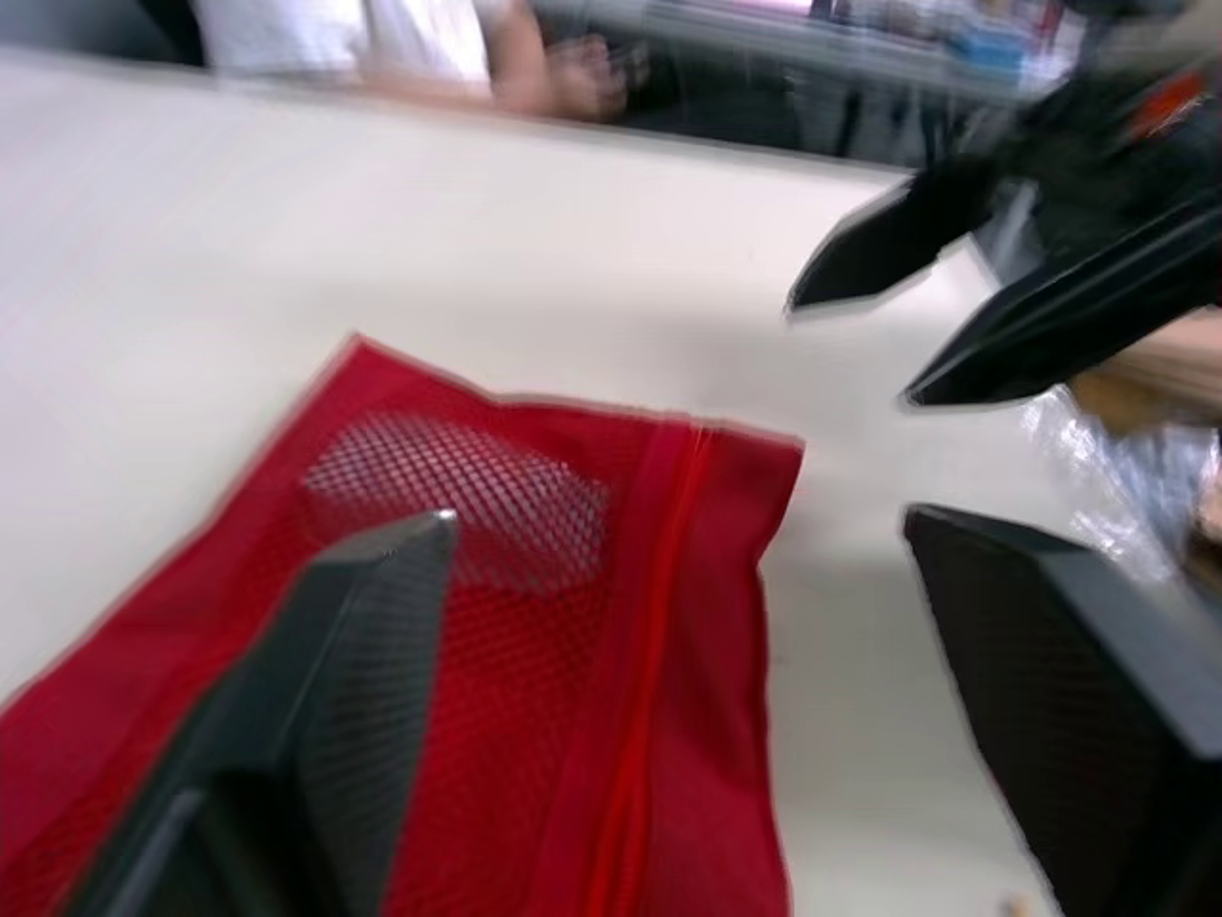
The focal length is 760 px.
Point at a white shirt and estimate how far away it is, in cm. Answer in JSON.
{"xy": [252, 37], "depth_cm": 74.4}
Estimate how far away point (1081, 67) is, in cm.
19.4
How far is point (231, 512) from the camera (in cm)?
22.4
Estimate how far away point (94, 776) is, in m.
0.159
